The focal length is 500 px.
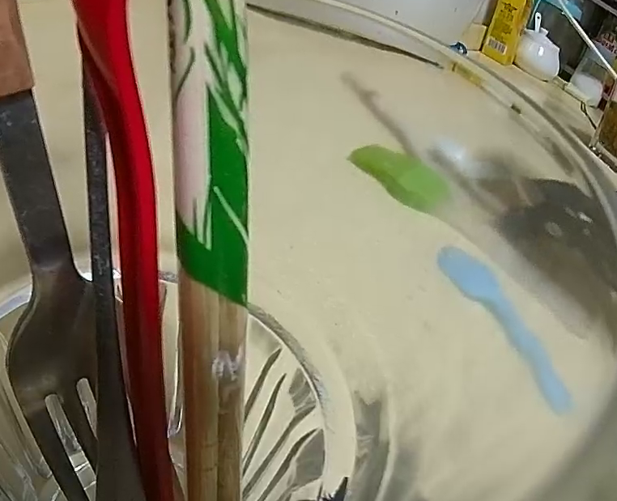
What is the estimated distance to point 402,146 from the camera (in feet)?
0.98

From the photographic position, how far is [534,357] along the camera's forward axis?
188 mm

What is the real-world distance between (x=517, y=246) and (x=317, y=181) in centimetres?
10.9

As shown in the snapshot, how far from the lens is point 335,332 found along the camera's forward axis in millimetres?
167

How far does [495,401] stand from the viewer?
164 mm

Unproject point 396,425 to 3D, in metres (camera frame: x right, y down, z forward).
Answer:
(0.029, 0.051, 0.145)

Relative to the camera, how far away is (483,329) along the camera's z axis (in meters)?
0.19

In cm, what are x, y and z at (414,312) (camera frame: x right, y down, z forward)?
(4.1, 2.2, 18.6)

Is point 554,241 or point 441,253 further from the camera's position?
point 554,241

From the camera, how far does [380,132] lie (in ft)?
1.00

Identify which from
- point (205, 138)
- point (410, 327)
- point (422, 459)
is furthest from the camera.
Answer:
point (410, 327)

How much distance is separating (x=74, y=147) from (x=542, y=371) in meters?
0.23

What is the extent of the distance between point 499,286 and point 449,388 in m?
0.07

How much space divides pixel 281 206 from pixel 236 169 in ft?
0.49

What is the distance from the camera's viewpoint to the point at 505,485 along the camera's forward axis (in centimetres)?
13.8

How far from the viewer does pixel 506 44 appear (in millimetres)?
653

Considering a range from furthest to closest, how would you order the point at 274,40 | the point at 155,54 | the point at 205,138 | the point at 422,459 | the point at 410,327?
the point at 274,40 > the point at 155,54 > the point at 410,327 > the point at 422,459 > the point at 205,138

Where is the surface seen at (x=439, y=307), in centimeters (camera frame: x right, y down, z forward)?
(5.3, 2.0, 19.3)

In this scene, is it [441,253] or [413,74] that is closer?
[441,253]

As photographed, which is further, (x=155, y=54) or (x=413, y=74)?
(x=413, y=74)

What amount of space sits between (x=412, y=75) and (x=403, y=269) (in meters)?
0.29

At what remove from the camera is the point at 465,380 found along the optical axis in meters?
0.17

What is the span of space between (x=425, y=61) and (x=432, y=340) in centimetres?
40.7
